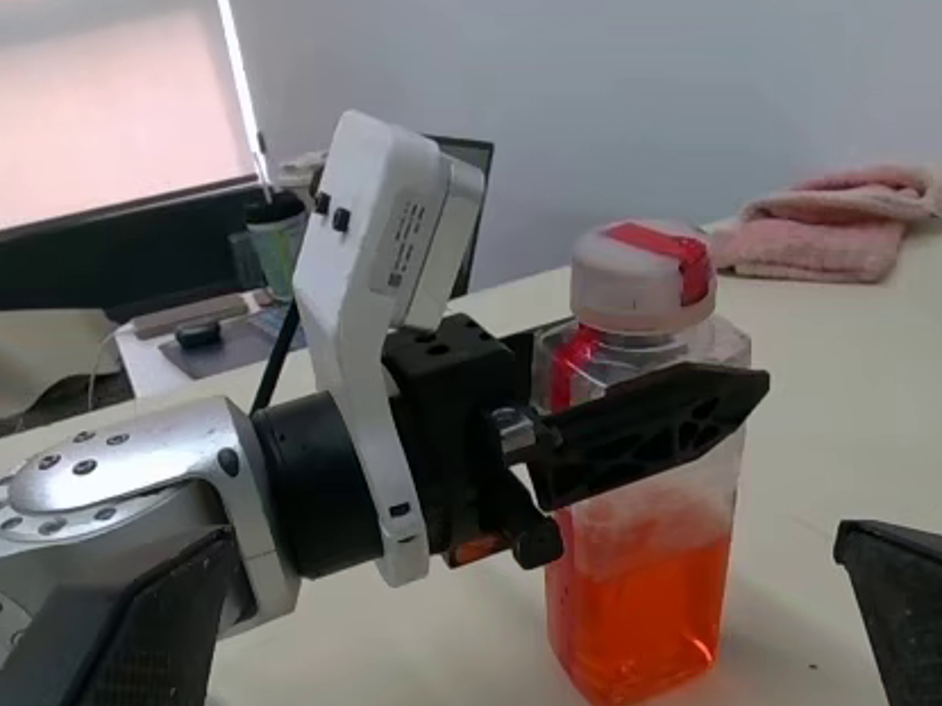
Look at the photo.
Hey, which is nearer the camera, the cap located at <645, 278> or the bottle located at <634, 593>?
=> the cap
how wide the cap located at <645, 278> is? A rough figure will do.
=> 37 millimeters
